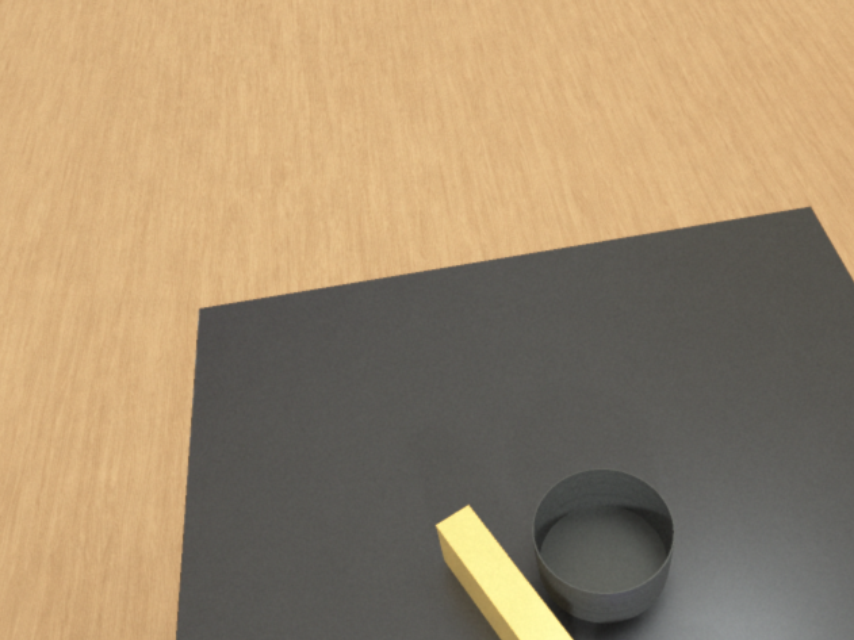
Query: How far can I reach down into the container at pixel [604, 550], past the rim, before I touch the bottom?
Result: 6.1 centimetres
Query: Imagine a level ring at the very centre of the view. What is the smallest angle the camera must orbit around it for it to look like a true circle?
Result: 43 degrees
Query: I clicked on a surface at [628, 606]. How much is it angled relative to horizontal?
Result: 87 degrees
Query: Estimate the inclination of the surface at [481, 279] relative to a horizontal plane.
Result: 0 degrees
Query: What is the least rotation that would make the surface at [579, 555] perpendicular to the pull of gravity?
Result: 0 degrees
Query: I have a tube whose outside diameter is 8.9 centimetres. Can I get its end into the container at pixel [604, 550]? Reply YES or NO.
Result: YES
